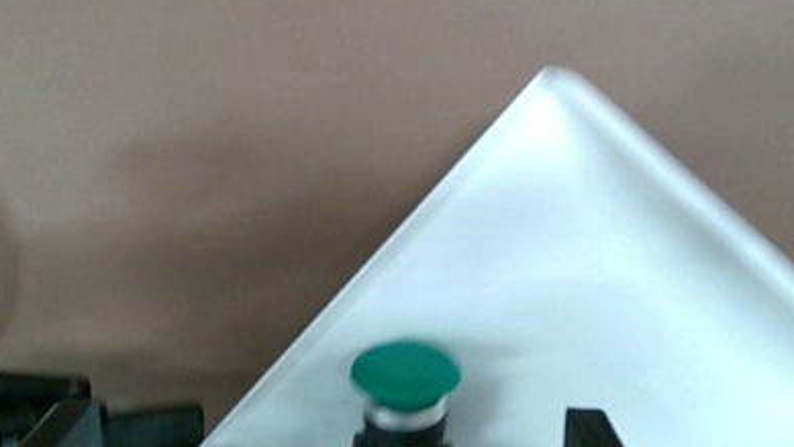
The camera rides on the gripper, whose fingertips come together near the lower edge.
(1) Fingertips: closer than 50 mm to the green-capped button? (yes/no)
Solution: No.
